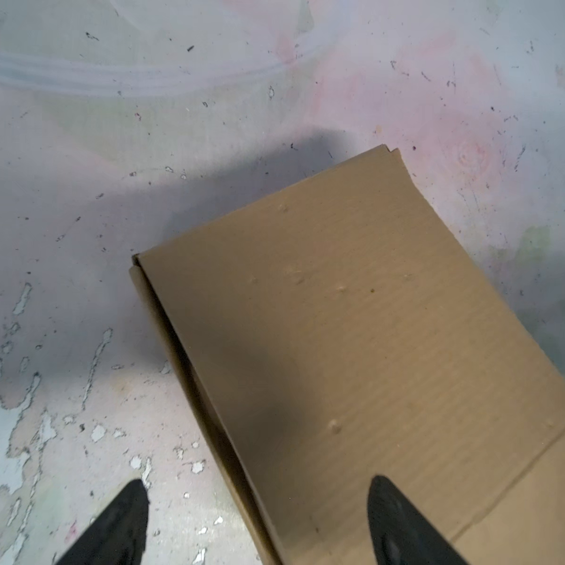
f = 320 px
Quick sanity check: is the box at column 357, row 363 closer than 10 centimetres to the end effector tips? -> yes
